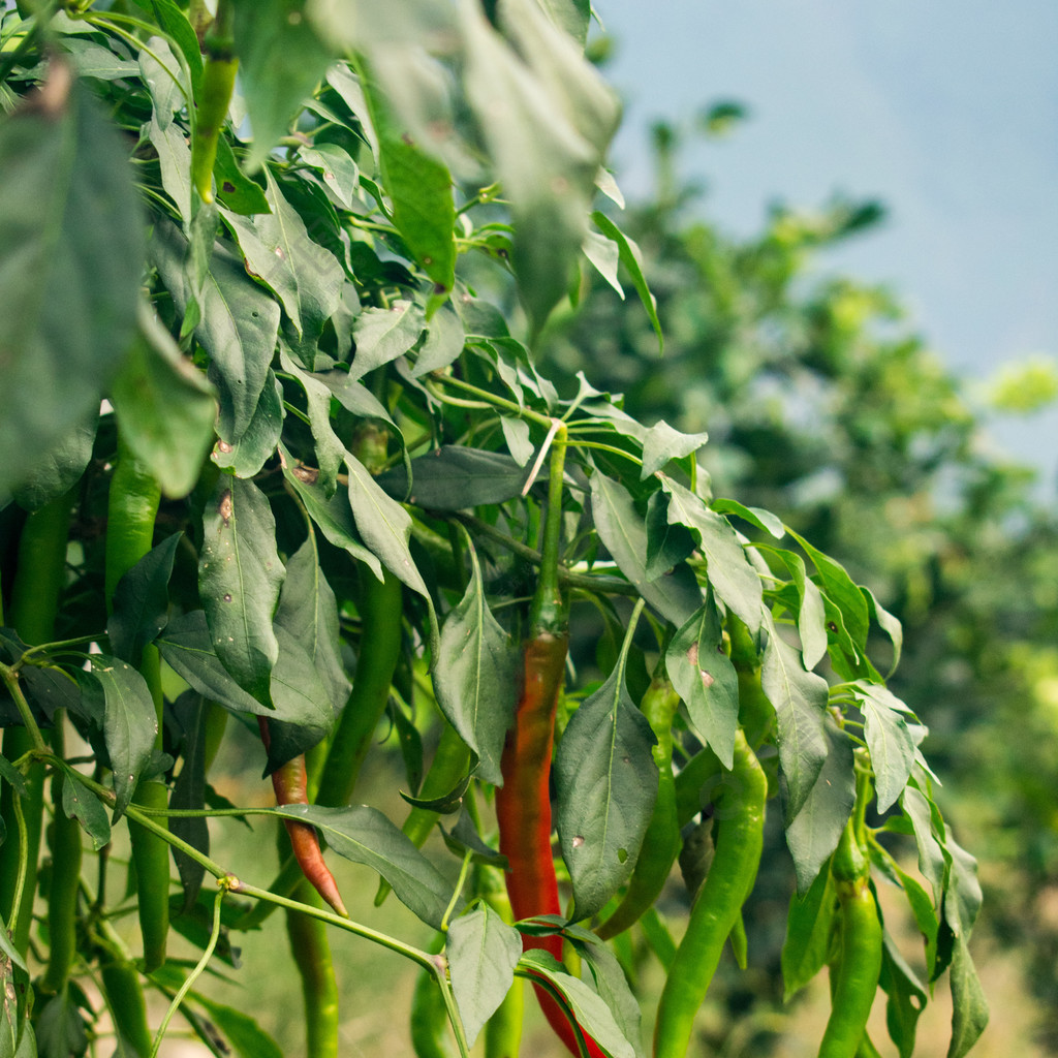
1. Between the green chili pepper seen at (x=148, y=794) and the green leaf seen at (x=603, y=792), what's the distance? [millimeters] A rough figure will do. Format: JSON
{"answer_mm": 146}
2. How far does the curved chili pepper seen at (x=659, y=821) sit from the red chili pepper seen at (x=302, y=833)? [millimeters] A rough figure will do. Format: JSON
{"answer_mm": 121}
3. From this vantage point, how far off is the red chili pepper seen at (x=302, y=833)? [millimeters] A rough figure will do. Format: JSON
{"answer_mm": 509}
